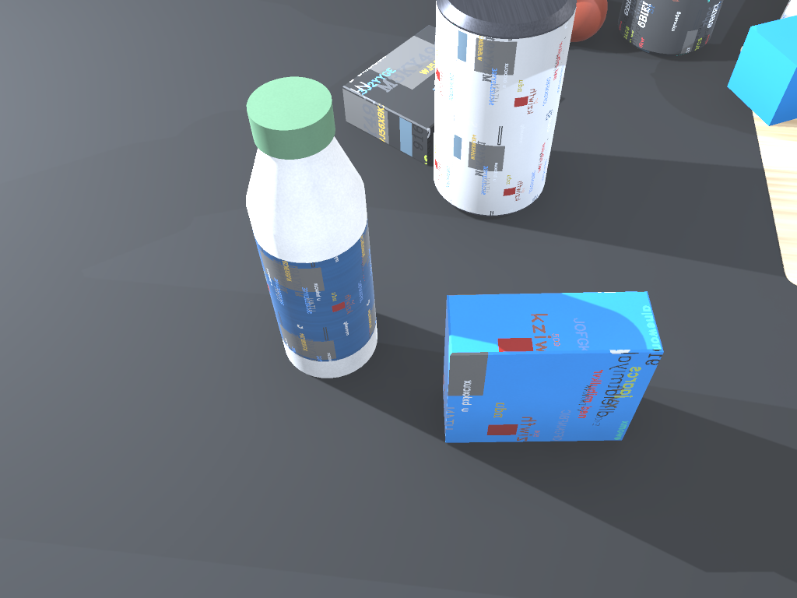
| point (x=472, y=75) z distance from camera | 14 inches |
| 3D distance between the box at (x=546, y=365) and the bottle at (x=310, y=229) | 4 inches |
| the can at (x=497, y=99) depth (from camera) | 14 inches |
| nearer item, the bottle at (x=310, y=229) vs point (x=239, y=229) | the bottle at (x=310, y=229) |
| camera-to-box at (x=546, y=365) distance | 11 inches |
